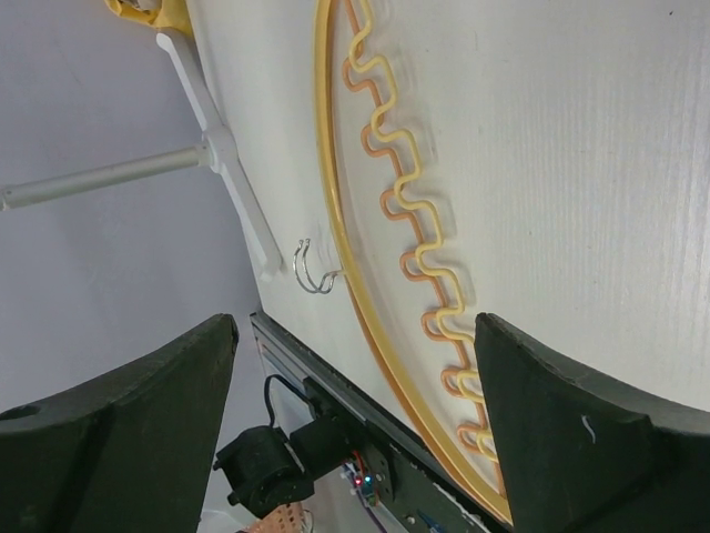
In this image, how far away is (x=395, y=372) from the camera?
1.347 feet

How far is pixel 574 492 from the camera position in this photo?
0.08 meters

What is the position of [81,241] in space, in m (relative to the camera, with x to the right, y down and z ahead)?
(-0.381, -0.035, 0.668)

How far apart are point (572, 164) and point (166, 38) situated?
59.2 centimetres

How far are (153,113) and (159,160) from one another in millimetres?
133

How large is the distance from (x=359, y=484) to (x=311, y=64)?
0.48 meters

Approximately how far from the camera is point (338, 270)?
45.1cm

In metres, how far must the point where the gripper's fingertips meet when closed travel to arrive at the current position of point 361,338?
0.34

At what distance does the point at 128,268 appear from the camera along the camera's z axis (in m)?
0.71

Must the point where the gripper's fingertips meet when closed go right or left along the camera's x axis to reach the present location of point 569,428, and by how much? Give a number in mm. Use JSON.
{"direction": "right", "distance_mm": 38}

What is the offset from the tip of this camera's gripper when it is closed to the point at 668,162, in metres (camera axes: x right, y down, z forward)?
(0.124, -0.058, 0.037)

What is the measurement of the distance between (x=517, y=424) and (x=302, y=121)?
0.38m

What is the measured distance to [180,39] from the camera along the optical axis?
24.88 inches

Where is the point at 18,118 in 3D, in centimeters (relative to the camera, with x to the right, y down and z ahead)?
(-41.9, -18.5, 59.6)

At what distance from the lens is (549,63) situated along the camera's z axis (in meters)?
0.22

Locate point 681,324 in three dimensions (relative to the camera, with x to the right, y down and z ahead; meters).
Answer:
(0.140, 0.025, 0.203)

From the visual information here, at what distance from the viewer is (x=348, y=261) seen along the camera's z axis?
0.43m

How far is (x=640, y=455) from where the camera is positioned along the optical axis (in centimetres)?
6.2

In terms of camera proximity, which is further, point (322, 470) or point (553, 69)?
point (322, 470)

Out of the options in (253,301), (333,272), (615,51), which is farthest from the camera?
(253,301)

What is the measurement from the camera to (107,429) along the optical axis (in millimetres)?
74

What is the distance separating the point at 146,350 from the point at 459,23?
68.4cm

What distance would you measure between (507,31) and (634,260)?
12.2cm

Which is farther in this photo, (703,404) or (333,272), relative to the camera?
(333,272)

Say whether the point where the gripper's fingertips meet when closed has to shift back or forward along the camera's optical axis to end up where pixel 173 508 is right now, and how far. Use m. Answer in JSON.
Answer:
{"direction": "back", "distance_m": 0.049}

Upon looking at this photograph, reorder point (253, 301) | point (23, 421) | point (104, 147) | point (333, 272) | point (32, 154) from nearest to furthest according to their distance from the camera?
point (23, 421) → point (333, 272) → point (32, 154) → point (104, 147) → point (253, 301)

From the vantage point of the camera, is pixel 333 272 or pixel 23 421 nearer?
pixel 23 421
